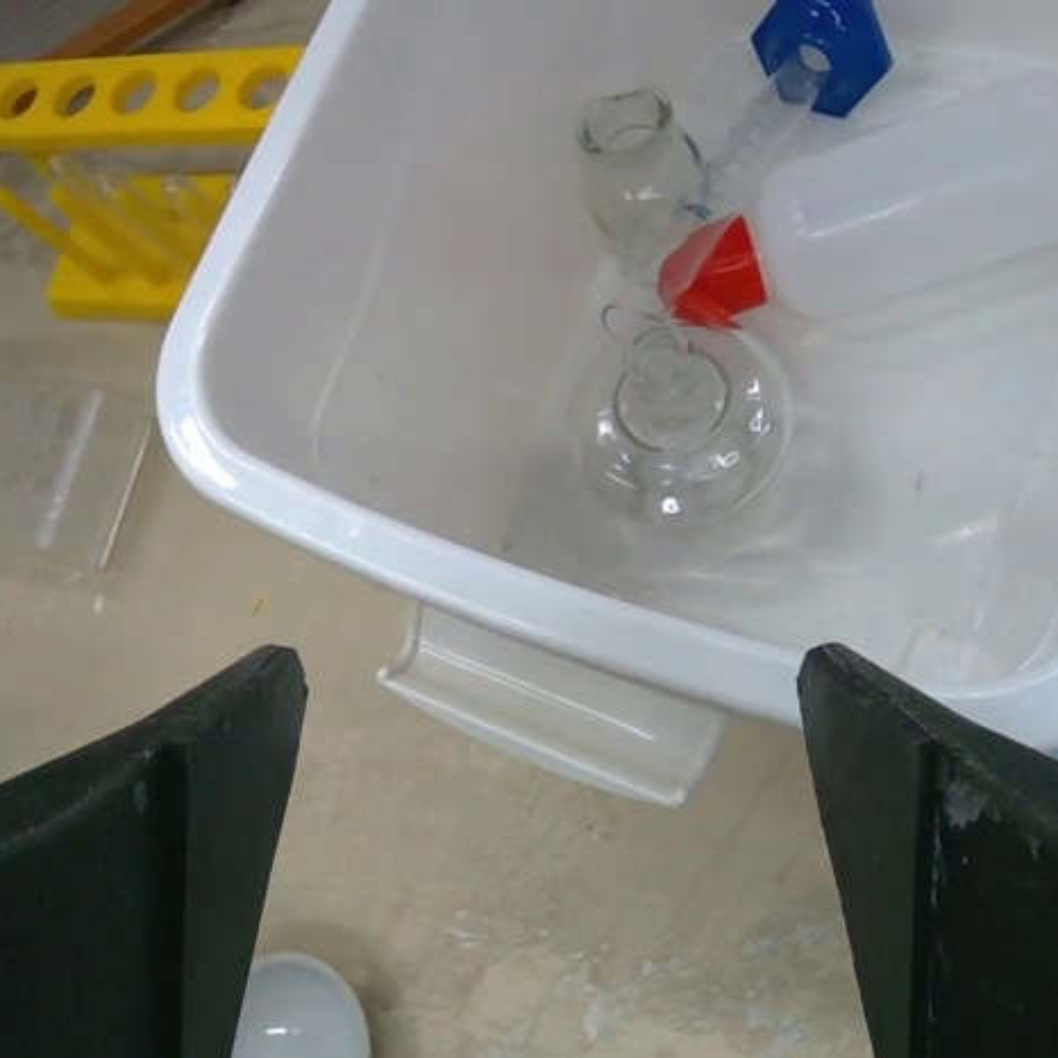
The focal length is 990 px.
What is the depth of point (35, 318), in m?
0.508
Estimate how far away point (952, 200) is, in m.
0.337
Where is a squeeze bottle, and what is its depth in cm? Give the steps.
Pixel: (922, 194)
Edges: (850, 138), (904, 293)
Span in the image = sqrt((904 - 850)**2 + (293 - 138)**2) = 164 px
Physical span ~ 5.8 cm
Distance = focal length * physical span / span in the image = 990 * 5.8 / 164 = 35.0 cm
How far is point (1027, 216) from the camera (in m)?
0.336
